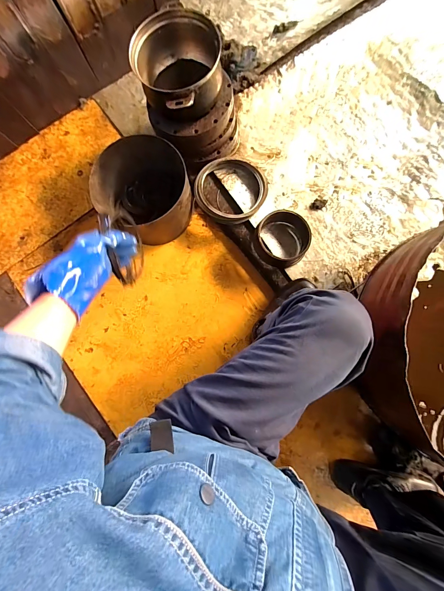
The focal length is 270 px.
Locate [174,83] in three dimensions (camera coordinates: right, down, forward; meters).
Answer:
(-0.142, -0.635, 0.820)

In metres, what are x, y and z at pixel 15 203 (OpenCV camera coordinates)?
(-0.717, -0.320, 0.952)

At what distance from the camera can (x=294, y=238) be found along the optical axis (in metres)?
0.843

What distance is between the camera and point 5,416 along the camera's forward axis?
0.250 m

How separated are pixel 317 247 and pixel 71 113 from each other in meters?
1.011

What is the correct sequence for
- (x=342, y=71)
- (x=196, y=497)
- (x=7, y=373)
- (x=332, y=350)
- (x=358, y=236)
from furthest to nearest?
(x=342, y=71) → (x=358, y=236) → (x=332, y=350) → (x=7, y=373) → (x=196, y=497)

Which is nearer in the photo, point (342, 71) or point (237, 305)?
point (237, 305)

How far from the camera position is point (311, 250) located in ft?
2.746

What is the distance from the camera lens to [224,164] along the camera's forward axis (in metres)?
0.904

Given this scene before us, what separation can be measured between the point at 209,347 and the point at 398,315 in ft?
1.710

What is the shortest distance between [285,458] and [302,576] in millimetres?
630

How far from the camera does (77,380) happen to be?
0.849m

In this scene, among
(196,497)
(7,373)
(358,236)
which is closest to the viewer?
(196,497)

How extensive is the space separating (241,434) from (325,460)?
554 millimetres

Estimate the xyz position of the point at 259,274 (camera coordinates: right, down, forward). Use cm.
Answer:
(11.7, -6.5, 86.5)

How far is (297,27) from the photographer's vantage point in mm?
1027

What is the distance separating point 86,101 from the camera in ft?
3.298

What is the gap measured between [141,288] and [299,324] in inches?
24.41

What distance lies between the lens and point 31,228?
0.931 m

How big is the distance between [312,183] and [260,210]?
20.3 cm

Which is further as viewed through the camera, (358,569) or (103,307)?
(103,307)

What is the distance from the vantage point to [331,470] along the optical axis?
30.93 inches

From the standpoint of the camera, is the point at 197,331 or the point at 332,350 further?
the point at 197,331
